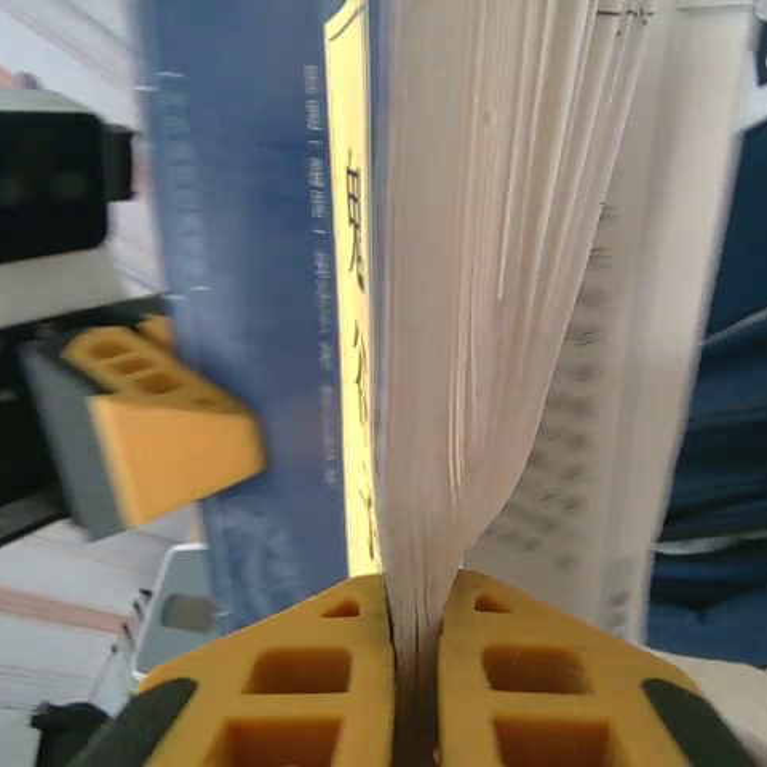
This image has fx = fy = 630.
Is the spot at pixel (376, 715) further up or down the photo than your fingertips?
Down.

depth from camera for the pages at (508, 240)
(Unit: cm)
Approx. 7.5 cm.

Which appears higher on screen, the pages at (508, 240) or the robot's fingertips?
The pages at (508, 240).

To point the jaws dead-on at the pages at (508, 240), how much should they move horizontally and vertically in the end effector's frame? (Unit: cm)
1.0 cm to the right, 5.3 cm up.

